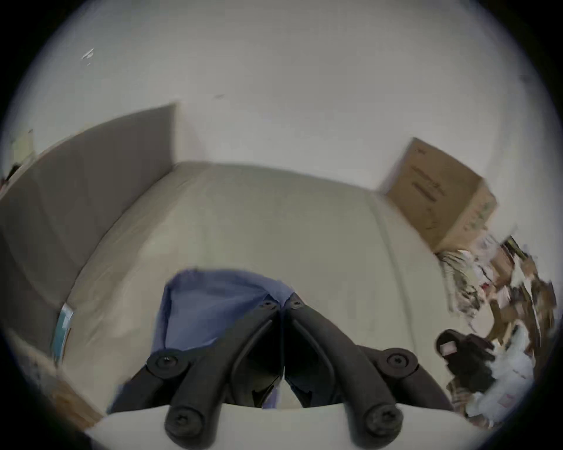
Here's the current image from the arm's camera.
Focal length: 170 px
What's the camera's distance to the spot at pixel (399, 190)? (in cm) Tell me briefly.
Somewhere near 97.7 cm.

Calculate the distance from the spot at pixel (283, 154) to the spot at pixel (378, 122). (in cm) Answer in a sentence.
It's about 63.6 cm.

Which lies at the greater depth: the spot at pixel (342, 222) or the spot at pixel (378, 122)? Answer in a sentence.
The spot at pixel (378, 122) is further away.

In this picture, how far from the camera is the spot at pixel (352, 146)? (in cm) Tell me briefly.
Somewhere near 88.7 cm.

how far is it the spot at pixel (352, 146) to the spot at pixel (342, 222)
(in cm) Answer in a sentence.
It's about 55.4 cm.

Which is the far one, the spot at pixel (283, 154) or the spot at pixel (355, 225)? Answer in a sentence.
The farther one is the spot at pixel (283, 154).

Please report the distance between the lens and the spot at pixel (304, 87). (in cm) Tell me briefly.
Close to 66.8 cm.

